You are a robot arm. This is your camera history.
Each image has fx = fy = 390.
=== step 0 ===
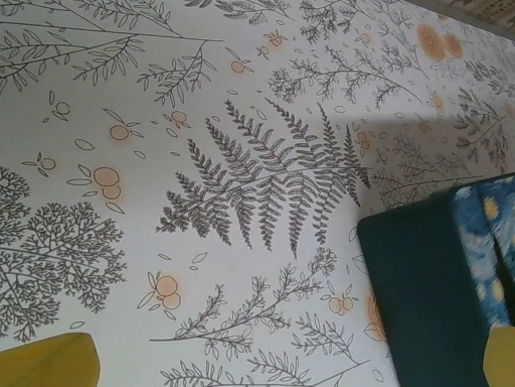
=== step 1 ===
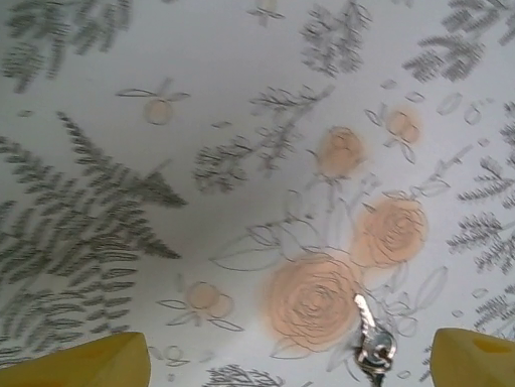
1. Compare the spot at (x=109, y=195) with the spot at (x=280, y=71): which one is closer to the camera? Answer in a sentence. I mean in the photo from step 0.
It looks like the spot at (x=109, y=195) is nearer.
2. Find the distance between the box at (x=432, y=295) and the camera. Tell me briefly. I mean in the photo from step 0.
Approximately 0.215 m.
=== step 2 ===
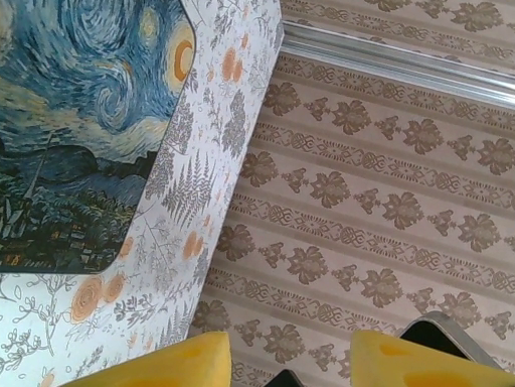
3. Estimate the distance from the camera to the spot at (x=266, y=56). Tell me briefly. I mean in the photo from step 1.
Somewhere near 0.137 m.
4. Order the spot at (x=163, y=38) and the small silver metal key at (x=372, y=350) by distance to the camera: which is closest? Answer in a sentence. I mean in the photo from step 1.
The spot at (x=163, y=38) is closer to the camera.
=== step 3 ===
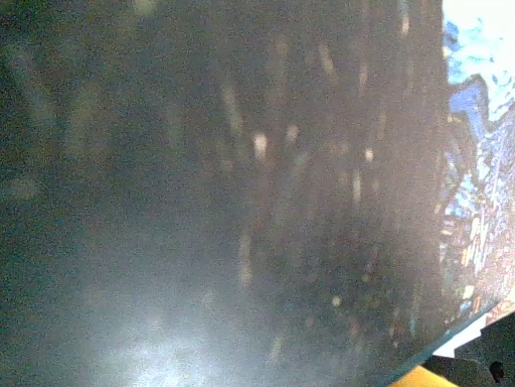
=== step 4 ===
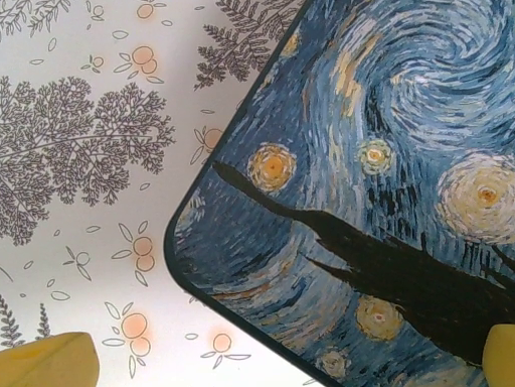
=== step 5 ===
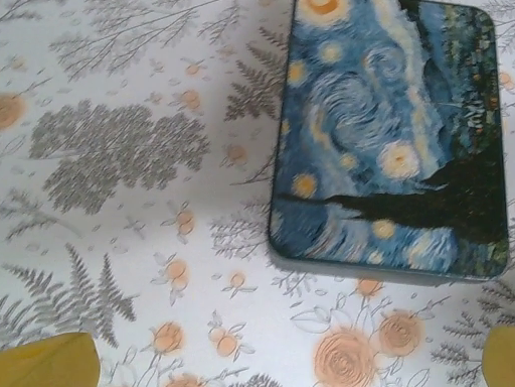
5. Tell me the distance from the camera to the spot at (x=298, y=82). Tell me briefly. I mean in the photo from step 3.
0.043 m.
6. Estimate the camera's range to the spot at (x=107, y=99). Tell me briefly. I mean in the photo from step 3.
Roughly 0.034 m from the viewpoint.
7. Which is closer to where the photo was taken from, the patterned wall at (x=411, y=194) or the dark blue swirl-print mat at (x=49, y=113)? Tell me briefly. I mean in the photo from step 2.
Going with the dark blue swirl-print mat.
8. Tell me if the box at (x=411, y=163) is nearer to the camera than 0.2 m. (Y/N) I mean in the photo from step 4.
Y
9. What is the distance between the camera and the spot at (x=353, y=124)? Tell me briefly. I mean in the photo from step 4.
Depth: 0.103 m.
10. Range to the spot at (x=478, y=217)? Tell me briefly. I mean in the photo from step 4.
Looks like 0.093 m.
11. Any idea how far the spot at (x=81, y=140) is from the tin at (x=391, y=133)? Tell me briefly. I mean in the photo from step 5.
Roughly 0.224 m.
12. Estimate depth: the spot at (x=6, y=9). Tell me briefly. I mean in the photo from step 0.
Roughly 0.192 m.
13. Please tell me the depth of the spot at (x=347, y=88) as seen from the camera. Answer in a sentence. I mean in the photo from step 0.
That's 0.297 m.
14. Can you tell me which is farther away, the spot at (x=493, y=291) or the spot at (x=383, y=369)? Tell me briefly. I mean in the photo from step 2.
Looks like the spot at (x=493, y=291).
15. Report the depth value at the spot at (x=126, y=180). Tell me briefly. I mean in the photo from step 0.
Depth: 0.197 m.
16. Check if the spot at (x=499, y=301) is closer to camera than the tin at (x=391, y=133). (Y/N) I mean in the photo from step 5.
N
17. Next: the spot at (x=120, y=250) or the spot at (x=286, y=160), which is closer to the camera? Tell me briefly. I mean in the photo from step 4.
Should be the spot at (x=286, y=160).
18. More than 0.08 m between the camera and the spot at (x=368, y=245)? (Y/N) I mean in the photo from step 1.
Y
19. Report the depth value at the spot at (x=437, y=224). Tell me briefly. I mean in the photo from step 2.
Roughly 0.664 m from the viewpoint.
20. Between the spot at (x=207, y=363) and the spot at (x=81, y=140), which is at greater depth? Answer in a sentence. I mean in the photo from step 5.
The more distant is the spot at (x=81, y=140).
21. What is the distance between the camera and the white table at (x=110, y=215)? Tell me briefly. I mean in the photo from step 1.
Roughly 0.137 m from the viewpoint.
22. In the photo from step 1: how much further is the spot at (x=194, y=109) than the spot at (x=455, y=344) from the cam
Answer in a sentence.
I'd say 0.058 m.
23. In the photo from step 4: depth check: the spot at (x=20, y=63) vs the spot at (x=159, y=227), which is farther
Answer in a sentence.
The spot at (x=20, y=63) is more distant.
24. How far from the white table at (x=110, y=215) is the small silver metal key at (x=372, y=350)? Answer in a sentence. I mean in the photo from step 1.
It comes to 0.114 m.
